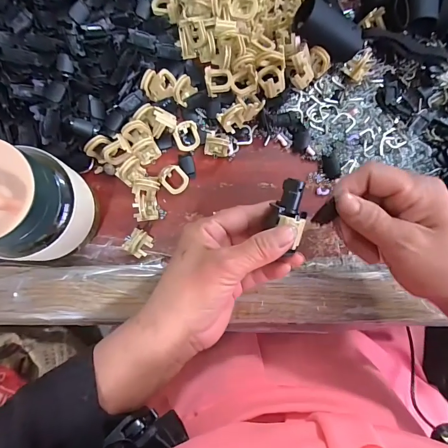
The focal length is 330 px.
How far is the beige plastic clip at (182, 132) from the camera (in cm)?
29.5
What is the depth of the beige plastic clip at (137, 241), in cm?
28.7
